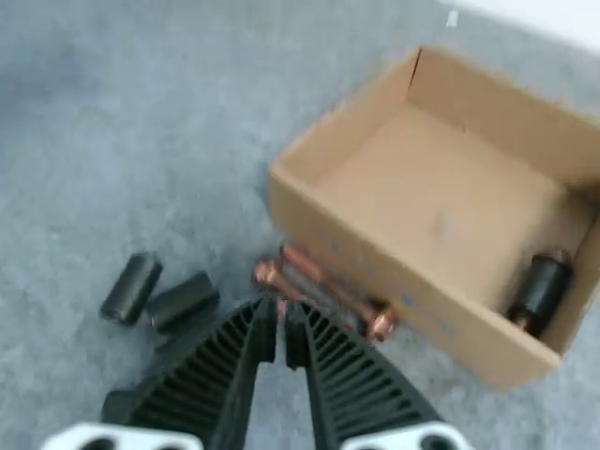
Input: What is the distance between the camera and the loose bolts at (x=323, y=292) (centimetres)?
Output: The depth is 23 cm.
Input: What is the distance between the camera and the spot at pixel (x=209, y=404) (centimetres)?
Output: The depth is 9 cm.
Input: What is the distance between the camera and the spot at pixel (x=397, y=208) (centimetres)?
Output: The depth is 26 cm.
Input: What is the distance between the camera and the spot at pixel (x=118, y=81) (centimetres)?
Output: The depth is 32 cm.
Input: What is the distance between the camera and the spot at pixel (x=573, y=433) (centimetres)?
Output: The depth is 19 cm.
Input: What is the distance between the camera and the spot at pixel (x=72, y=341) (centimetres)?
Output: The depth is 21 cm.
